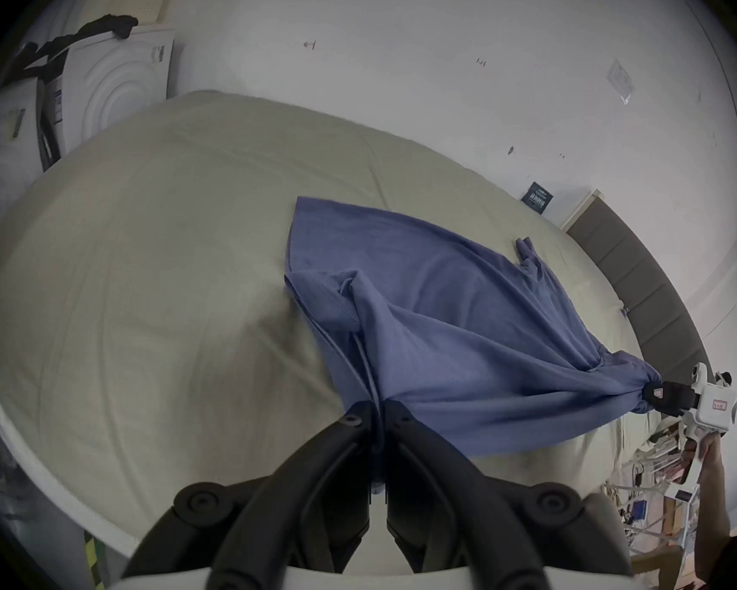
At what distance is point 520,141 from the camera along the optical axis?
83.7 centimetres

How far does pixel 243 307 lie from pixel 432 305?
0.622 ft

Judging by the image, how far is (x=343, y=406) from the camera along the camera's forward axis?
0.586 feet

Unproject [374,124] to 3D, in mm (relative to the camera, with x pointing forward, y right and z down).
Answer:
(852, 18, -707)

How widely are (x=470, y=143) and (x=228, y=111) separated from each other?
0.95 metres

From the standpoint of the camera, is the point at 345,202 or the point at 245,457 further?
the point at 345,202

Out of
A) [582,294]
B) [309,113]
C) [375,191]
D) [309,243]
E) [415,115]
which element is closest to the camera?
[309,243]

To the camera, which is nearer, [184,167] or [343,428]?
[343,428]

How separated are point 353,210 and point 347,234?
5.6 cm

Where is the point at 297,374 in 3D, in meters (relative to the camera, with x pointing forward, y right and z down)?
(0.182, -0.057, 0.063)

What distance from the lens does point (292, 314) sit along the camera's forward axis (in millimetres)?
212

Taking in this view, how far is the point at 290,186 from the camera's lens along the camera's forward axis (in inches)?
12.94

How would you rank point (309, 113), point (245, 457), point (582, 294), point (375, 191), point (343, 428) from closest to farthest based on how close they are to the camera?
point (343, 428), point (245, 457), point (375, 191), point (582, 294), point (309, 113)

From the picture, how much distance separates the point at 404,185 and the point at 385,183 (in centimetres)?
5.1

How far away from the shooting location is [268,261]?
0.24 metres

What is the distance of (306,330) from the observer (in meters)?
0.21

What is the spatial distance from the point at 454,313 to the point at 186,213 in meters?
0.34

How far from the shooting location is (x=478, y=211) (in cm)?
55.4

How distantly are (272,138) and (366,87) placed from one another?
0.61m

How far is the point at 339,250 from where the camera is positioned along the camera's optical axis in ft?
0.91

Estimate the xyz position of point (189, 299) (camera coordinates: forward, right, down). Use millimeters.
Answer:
(181, -161, 3)

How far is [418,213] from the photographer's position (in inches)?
16.19

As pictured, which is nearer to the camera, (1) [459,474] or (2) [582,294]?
(1) [459,474]
